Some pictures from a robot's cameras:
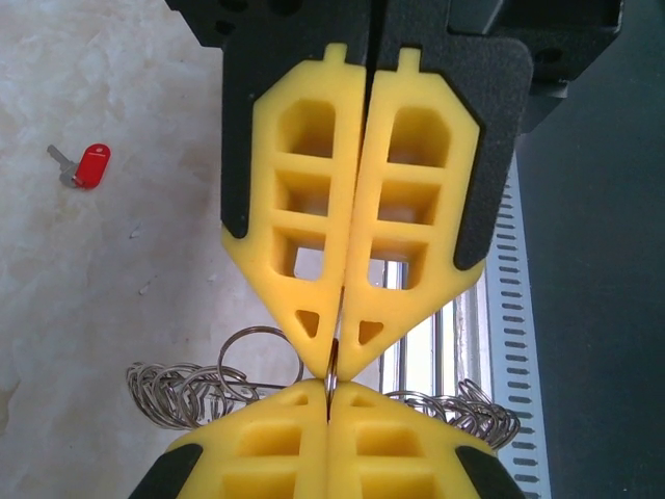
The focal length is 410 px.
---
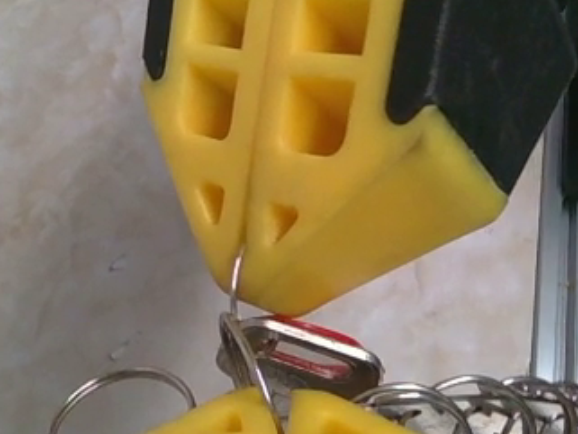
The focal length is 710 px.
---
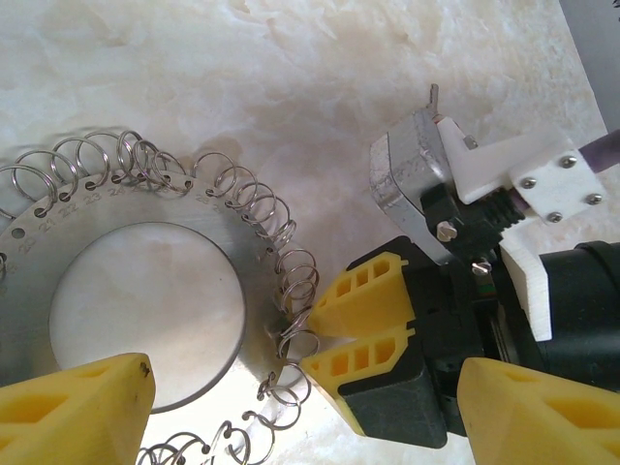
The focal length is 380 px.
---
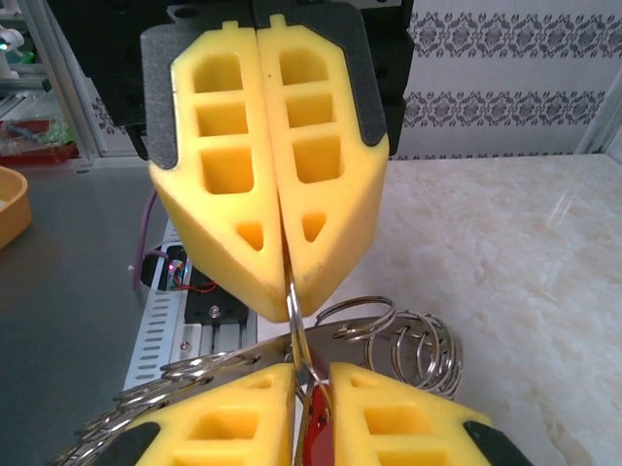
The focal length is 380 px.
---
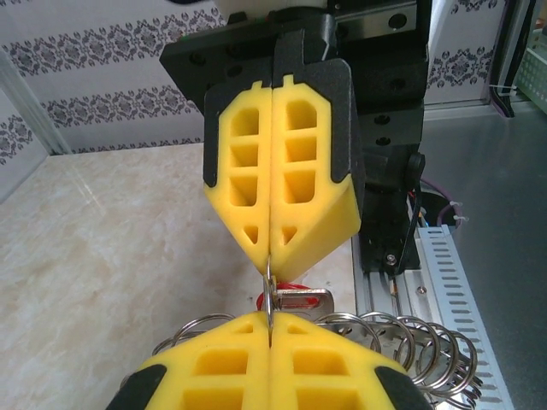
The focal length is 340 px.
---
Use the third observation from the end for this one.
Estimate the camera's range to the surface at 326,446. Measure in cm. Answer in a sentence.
In camera coordinates, the surface at 326,446 has a depth of 21 cm.
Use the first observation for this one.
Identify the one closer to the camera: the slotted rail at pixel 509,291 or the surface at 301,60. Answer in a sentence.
Measured from the camera, the closer of the slotted rail at pixel 509,291 and the surface at 301,60 is the surface at 301,60.
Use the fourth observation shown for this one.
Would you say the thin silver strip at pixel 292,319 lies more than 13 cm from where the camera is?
Nope.
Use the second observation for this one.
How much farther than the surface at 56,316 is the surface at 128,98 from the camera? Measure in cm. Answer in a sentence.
The difference in camera distance, the surface at 128,98 minus the surface at 56,316, is 9 cm.
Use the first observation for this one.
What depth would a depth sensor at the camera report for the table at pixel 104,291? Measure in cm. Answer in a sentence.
From where the picture was taken, the table at pixel 104,291 is about 33 cm away.
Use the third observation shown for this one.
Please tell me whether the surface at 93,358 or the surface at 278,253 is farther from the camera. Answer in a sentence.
Ranking the surface at 93,358 and the surface at 278,253 by depth, the farther comes out as the surface at 278,253.
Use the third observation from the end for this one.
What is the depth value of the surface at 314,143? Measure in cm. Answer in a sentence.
Looking through the camera, the surface at 314,143 is about 25 cm away.
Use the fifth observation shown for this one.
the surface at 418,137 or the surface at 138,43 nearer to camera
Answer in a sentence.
Out of the surface at 418,137 and the surface at 138,43, closest to the camera is the surface at 418,137.
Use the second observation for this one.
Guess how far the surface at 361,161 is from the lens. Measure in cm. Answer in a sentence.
Seen from the camera, the surface at 361,161 lies at a depth of 9 cm.
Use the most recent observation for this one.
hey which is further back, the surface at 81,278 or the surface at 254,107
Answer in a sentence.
When the surface at 81,278 and the surface at 254,107 are compared by camera distance, the farther is the surface at 81,278.
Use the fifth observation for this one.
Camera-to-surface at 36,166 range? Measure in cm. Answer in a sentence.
Along the camera's viewing axis, the surface at 36,166 is 80 cm out.
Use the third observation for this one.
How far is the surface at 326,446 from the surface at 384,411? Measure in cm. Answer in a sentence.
A straight line from the surface at 326,446 to the surface at 384,411 would be 7 cm long.
